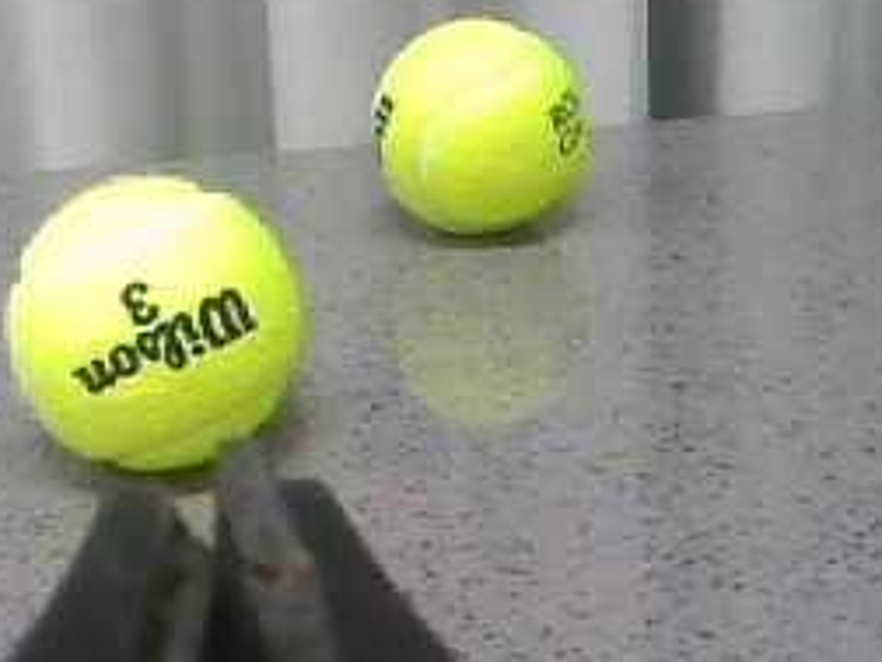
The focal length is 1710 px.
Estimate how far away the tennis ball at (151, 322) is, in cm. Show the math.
Physical span ≈ 6.7 cm
Opposite edges: (8, 322), (302, 322)
Span in the image = 302 - 8 = 294 px
Depth = focal length * physical span / span in the image = 1710 * 6.7 / 294 = 39.0 cm
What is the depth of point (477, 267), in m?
0.522
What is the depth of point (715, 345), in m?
0.448
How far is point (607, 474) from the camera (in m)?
0.381
